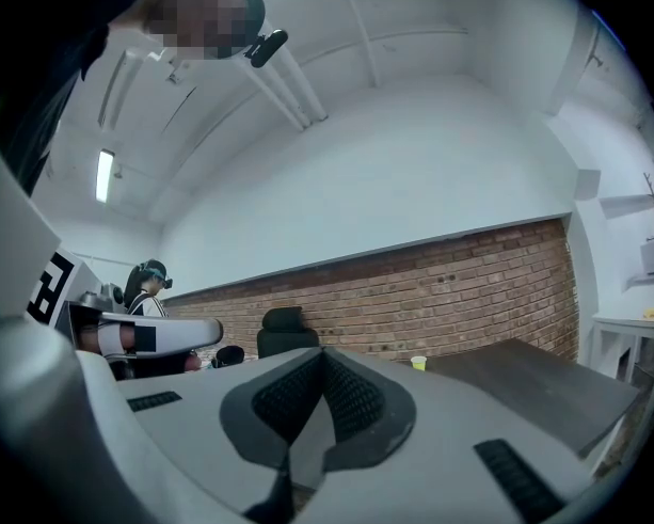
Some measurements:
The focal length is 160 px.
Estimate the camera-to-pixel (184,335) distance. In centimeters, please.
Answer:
roughly 9.6 centimetres
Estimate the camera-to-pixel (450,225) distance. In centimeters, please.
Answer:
roughly 70.8 centimetres
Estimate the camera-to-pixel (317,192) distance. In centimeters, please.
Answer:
roughly 106.0 centimetres
